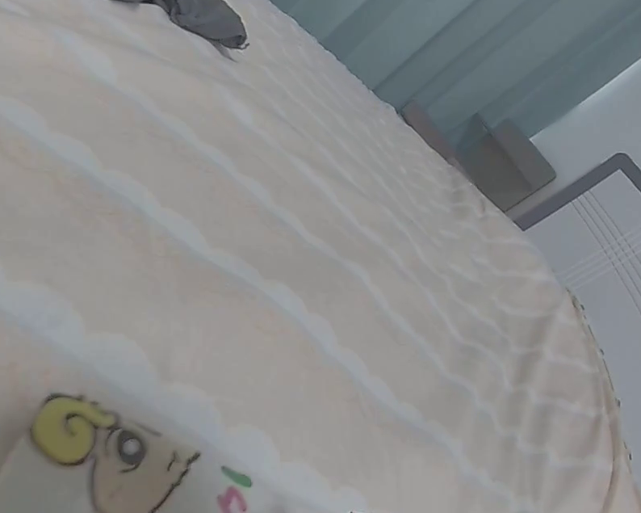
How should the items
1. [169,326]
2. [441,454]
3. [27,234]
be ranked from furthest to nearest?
[441,454] → [169,326] → [27,234]

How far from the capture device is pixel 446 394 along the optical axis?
1.020ft

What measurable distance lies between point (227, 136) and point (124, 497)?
21.9 cm

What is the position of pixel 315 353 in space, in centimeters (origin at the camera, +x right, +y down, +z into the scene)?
(-0.1, 4.5, 19.7)

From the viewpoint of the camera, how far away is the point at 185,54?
299 mm

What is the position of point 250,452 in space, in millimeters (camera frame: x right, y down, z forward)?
(-20, 66, 133)

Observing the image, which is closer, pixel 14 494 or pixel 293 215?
pixel 14 494

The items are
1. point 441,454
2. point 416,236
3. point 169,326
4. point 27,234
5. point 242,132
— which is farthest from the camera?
point 416,236

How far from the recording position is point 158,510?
0.095 meters

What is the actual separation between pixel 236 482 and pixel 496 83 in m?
1.562

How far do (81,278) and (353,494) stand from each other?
0.463 feet

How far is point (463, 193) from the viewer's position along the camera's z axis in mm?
872

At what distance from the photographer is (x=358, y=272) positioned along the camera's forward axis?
29.3 centimetres

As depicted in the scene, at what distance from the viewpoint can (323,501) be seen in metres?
0.150

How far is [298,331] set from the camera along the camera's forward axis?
0.642ft

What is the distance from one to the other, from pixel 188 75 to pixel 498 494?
15.00 inches

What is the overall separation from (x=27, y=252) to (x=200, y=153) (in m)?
0.130

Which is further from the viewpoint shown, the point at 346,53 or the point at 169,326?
the point at 346,53

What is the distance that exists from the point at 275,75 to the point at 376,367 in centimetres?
33.5

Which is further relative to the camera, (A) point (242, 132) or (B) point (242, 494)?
(A) point (242, 132)

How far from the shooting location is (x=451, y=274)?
0.524 meters

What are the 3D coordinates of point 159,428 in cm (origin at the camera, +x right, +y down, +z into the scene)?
(-4.5, 5.1, 11.0)

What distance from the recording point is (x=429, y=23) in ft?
3.918
